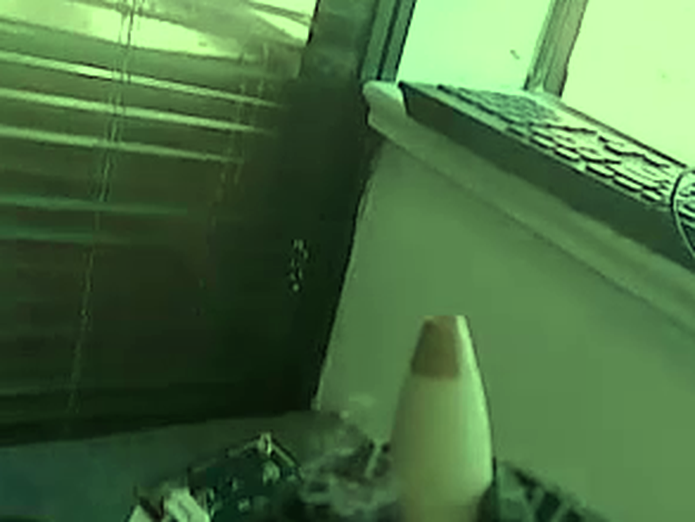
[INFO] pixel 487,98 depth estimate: 774 millimetres
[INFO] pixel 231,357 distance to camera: 911 millimetres
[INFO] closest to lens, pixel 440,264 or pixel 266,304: pixel 440,264
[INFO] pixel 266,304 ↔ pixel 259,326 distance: 20 millimetres
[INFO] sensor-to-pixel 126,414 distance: 879 millimetres
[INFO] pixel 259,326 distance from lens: 913 millimetres
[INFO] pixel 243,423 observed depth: 902 millimetres
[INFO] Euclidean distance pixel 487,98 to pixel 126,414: 379 millimetres
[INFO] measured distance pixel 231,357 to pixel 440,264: 223 millimetres
